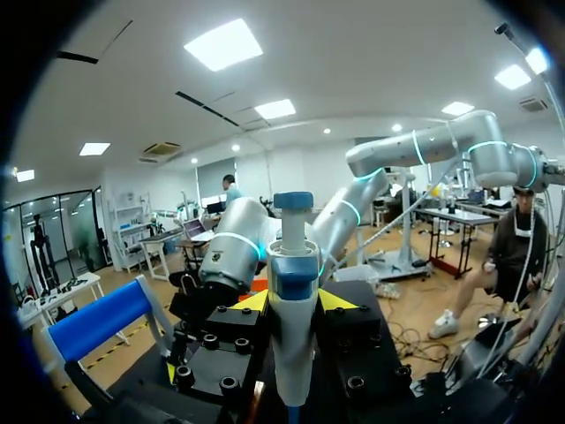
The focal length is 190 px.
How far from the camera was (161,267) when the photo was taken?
3.231 metres

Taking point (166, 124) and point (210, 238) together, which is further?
point (166, 124)

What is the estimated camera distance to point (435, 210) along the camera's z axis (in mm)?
2020

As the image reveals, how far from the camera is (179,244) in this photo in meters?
1.975

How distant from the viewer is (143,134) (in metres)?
2.254

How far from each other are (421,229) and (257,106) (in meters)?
4.345

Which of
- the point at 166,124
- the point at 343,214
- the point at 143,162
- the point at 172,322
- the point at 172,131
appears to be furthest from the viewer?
the point at 143,162

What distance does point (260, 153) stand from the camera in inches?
212.02

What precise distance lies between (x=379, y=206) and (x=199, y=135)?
423.1cm

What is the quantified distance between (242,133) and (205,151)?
1173 mm

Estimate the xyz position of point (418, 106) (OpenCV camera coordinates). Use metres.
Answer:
(2.495, -2.243, 2.526)

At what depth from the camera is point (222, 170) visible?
5697mm

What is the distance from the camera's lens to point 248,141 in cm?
422.1

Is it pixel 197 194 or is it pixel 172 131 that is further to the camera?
pixel 197 194

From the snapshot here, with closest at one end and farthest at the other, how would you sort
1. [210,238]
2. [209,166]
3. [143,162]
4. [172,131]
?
[210,238] → [172,131] → [143,162] → [209,166]

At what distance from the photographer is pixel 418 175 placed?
15.485 feet

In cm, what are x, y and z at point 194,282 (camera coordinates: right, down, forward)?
(-72.4, 45.9, 121.6)

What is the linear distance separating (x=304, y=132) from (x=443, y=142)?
14.083 feet

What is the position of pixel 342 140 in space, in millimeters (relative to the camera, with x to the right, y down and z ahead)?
(1484, -2308, 4937)

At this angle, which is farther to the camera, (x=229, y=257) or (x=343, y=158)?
(x=343, y=158)

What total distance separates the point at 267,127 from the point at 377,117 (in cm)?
233.6

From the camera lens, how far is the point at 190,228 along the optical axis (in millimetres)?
2103

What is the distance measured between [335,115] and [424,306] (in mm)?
3621
